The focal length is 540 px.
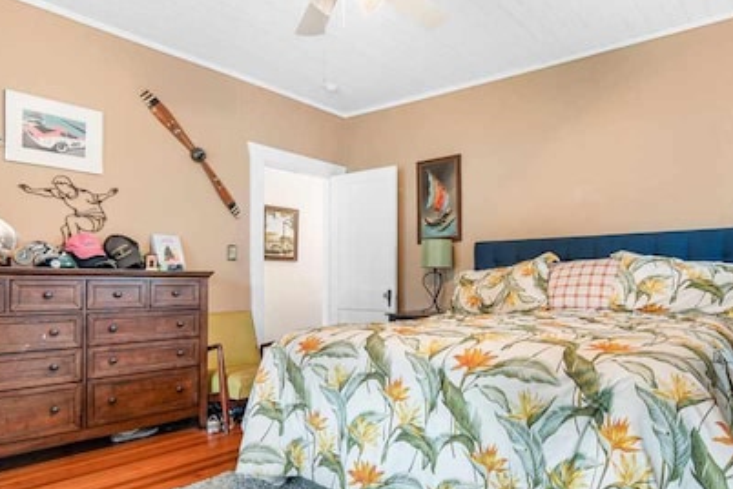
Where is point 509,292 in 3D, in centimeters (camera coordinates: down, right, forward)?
(31, 93, 336)

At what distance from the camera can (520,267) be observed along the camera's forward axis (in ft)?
11.4

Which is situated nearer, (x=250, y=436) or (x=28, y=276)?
(x=250, y=436)

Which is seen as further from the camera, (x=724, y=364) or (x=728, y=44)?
(x=728, y=44)

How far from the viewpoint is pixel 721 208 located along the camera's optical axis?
3130mm

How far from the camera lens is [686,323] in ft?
7.41

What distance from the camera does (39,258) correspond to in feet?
10.3

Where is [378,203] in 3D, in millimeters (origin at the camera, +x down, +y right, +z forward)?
(-363, 129, 4896)

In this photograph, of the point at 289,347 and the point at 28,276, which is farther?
the point at 28,276

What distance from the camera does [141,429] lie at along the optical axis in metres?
3.41

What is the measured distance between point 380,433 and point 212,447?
5.24 feet

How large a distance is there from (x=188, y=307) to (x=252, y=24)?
1.87 m

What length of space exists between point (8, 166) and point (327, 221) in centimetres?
257

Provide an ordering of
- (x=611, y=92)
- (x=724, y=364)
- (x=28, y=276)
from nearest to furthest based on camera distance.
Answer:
(x=724, y=364)
(x=28, y=276)
(x=611, y=92)

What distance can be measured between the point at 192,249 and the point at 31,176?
42.1 inches

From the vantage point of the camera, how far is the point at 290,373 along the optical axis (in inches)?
92.0

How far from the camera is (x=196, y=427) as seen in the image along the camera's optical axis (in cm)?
362

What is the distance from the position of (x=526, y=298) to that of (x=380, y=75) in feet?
7.25

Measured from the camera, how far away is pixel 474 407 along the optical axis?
174 cm

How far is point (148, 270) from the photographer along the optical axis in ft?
11.2

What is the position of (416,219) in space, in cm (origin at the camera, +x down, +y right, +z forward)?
(-21, 46, 478)

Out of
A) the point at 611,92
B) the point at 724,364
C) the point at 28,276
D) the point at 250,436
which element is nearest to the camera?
the point at 724,364

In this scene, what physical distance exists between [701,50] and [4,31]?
4.17 metres
